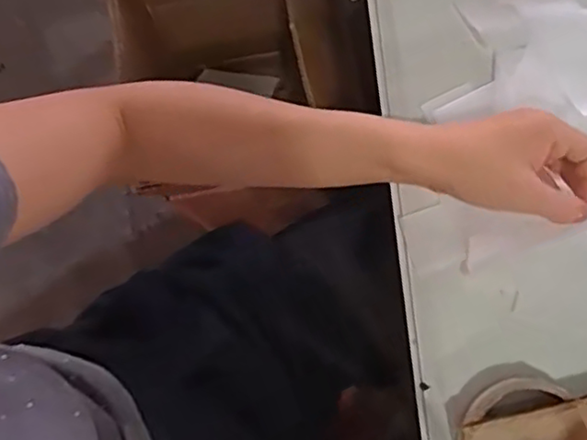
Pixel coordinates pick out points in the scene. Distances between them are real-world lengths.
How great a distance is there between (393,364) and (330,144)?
32.3 centimetres

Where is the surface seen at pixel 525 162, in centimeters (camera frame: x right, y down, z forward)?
(13.9, -3.3, 35.9)

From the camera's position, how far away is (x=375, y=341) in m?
0.646

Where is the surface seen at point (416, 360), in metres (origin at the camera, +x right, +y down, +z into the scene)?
(0.086, 0.094, 0.438)

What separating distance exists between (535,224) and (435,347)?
0.109 metres

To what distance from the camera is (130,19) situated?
88.5 centimetres

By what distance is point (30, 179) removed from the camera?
365 millimetres

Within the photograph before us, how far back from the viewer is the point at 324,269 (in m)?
0.649

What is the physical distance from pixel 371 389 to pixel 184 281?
0.209 metres

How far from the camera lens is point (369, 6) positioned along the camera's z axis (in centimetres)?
49.4

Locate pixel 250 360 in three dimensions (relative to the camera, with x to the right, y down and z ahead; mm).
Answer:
(-29, 116, 584)

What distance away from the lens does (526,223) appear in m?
0.426

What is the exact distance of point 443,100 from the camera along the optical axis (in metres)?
0.456

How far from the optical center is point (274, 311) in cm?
64.4

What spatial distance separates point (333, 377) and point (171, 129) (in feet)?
1.111

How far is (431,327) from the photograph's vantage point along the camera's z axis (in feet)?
1.443
